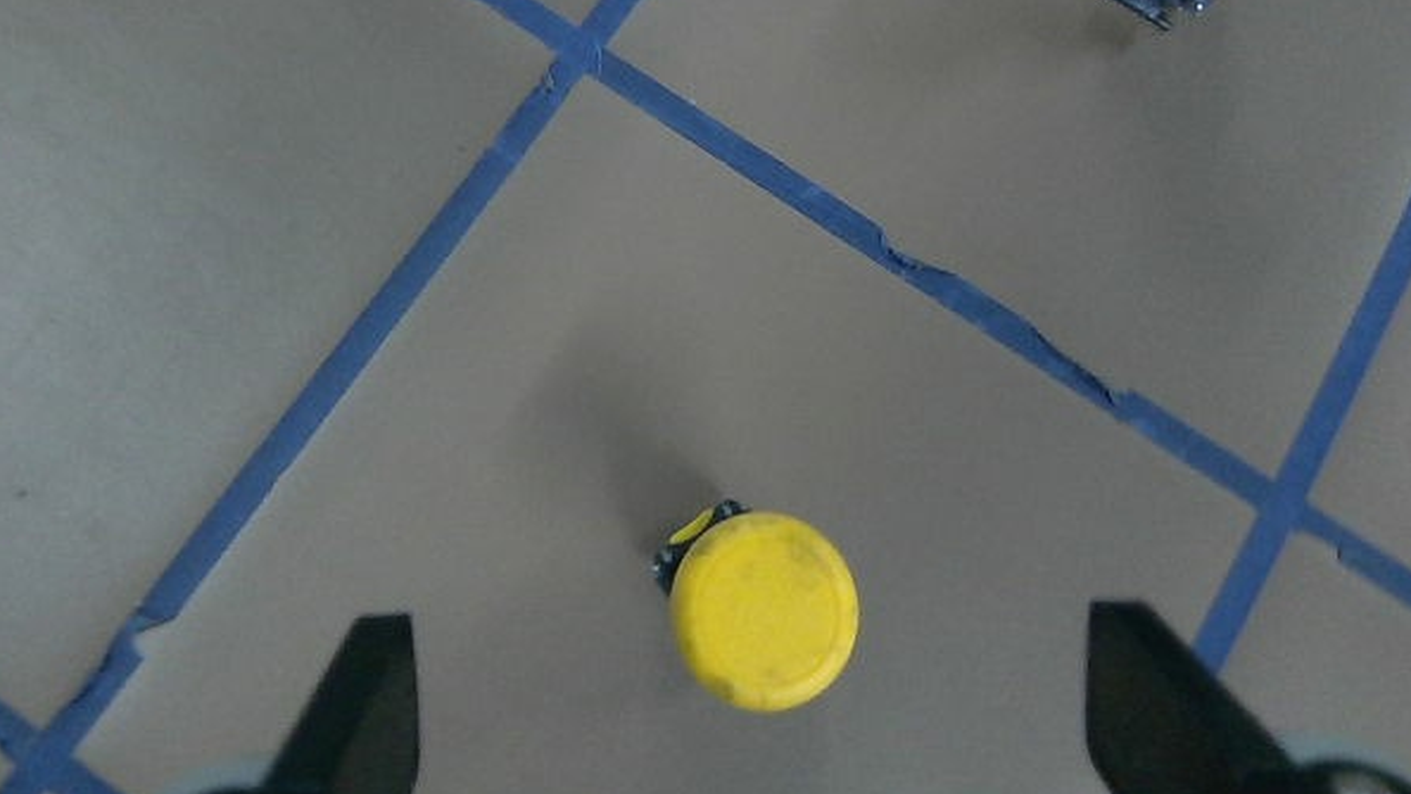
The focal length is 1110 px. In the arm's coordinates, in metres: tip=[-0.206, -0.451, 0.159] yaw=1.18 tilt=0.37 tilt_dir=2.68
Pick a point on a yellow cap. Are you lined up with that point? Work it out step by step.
Yellow cap: at (766, 597)
Going straight down, the gripper lands at: (711, 599)
Error right in the picture ≈ 0.012 m
Error up in the picture ≈ 0.000 m
Picture right, in the arm's axes = (cos(yaw), sin(yaw)) = (cos(1.18), sin(1.18)) = (0.381, 0.925)
Picture up, in the arm's axes = (-sin(yaw), cos(yaw)) = (-0.925, 0.381)
Move = error right × picture right + error up × picture up = 0.012 × (0.381, 0.925) + 0.000 × (-0.925, 0.381) = (0.005, 0.011) m
Target = tip + move = (-0.206, -0.451) + (0.005, 0.011) = (-0.201, -0.440) m
Length of the move = √(0.005² + 0.011²) = 0.012 m
Lined up (within 0.02 m)? 0.012 < 0.02, so yes
